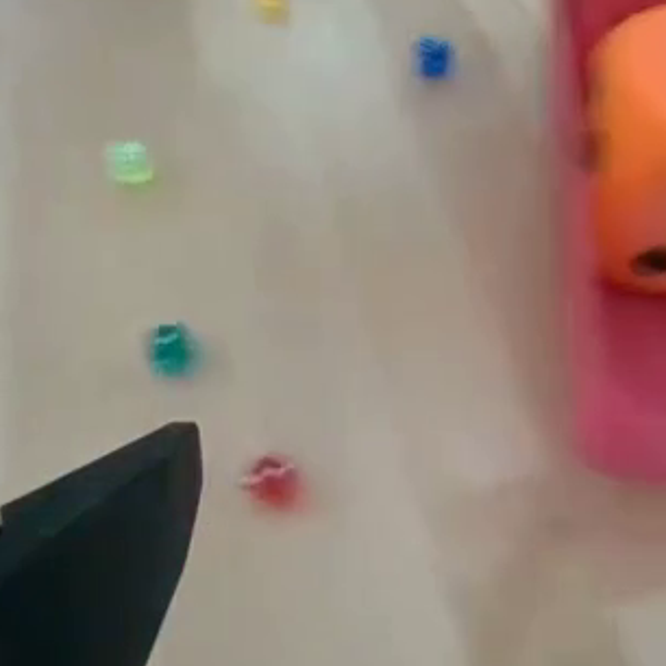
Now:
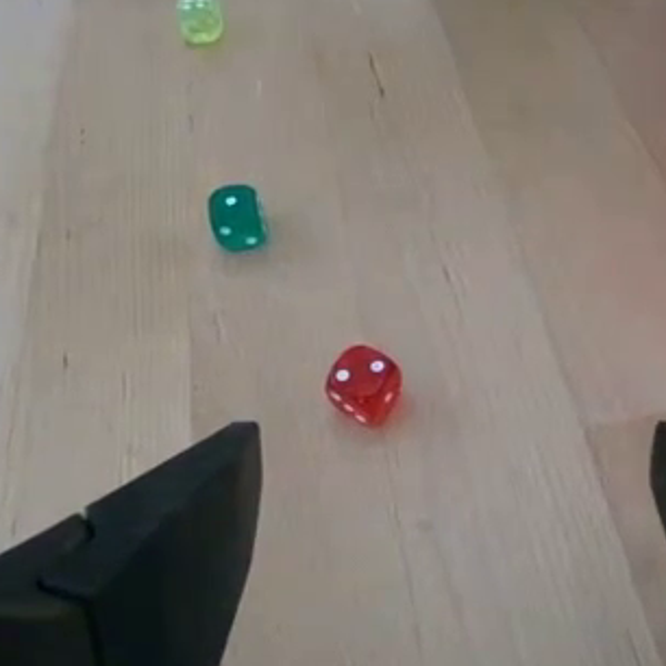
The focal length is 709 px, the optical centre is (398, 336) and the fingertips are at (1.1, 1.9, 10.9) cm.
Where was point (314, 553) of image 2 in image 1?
[238, 606]
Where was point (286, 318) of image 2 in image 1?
[213, 430]
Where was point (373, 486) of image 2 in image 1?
[279, 557]
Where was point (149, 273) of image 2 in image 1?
[102, 397]
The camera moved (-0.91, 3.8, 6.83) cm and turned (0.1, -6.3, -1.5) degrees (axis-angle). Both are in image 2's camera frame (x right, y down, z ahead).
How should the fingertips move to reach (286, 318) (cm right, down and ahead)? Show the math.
In image 1: (213, 430)
Lens distortion: small
Corrected for the turn = (213, 430) rotated by (-0.1, 6.3, 1.5) degrees = (292, 425)
Shift in y = 425 - 318 = 107 px
Pixels from centre = 425 - 336 = 89 px
Depth = (focal length * move down - pixels from centre * move ahead) / shift = (709 * 3.8 - 89 * 6.83) / 107 = (2694.2 - 607.87) / 107 = 2086.33 / 107 = 19.5 cm
Right of the camera = (x - centre x) * depth / focal length = (286 - 398) * 19.5 / 709 = -3.1 cm
Down from the camera = (y - centre y) * depth / focal length = (318 - 336) * 19.5 / 709 = -0.5 cm
Offset = (right, down, depth) - fingertips = (-3.1, -0.5, 19.5) - (1.1, 1.9, 10.9) = (-4.2, -2.4, 8.6) cm
Between the fingers? no
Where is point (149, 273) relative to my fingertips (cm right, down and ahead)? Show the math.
In image 1: (102, 397)
Lens distortion: small
Corrected for the turn = (102, 397) rotated by (-0.1, 6.3, 1.5) degrees = (188, 389)
Shift in y = 389 - 273 = 116 px
Pixels from centre = 389 - 336 = 53 px
Depth = (focal length * move down - pixels from centre * move ahead) / shift = (709 * 3.8 - 53 * 6.83) / 116 = (2694.2 - 361.99) / 116 = 2332.21 / 116 = 20.1 cm
Right of the camera = (x - centre x) * depth / focal length = (149 - 398) * 20.1 / 709 = -7.1 cm
Down from the camera = (y - centre y) * depth / focal length = (273 - 336) * 20.1 / 709 = -1.8 cm
Offset = (right, down, depth) - fingertips = (-7.1, -1.8, 20.1) - (1.1, 1.9, 10.9) = (-8.2, -3.7, 9.2) cm
Between the fingers? no
